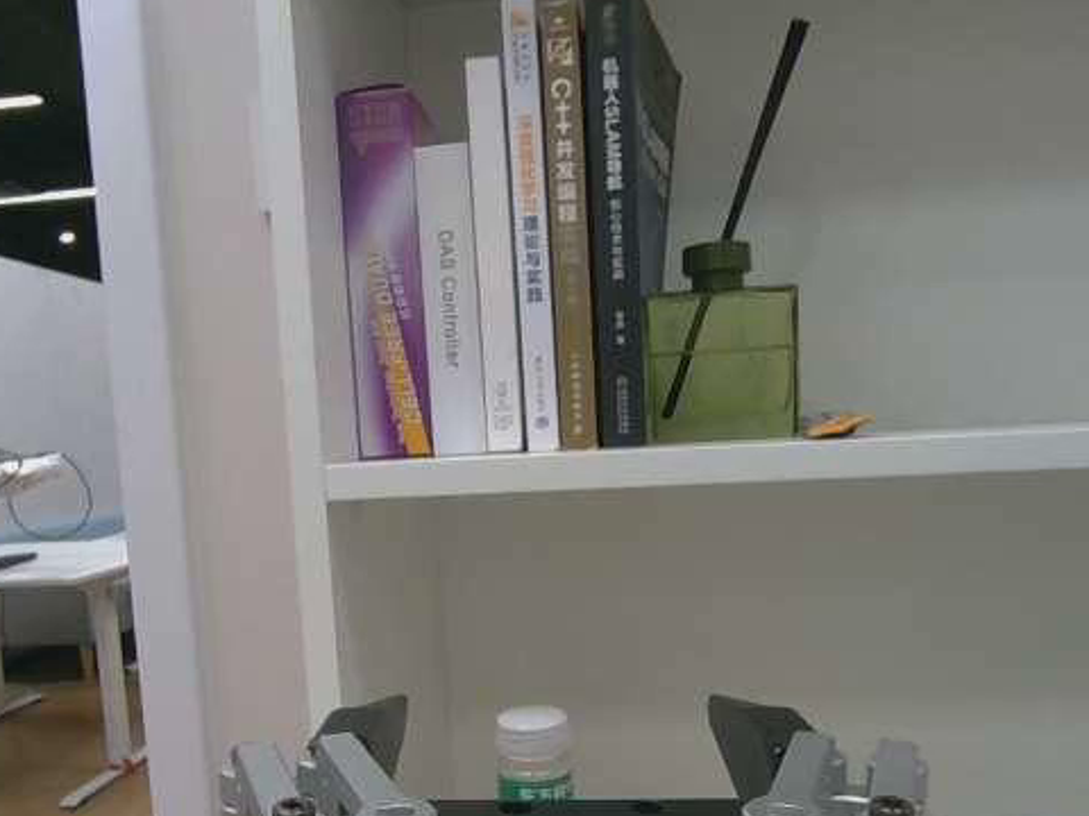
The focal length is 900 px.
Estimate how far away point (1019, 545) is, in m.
0.631
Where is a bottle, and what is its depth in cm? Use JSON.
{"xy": [536, 737], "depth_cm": 46.8}
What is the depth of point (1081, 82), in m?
0.599
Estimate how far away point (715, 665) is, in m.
0.670
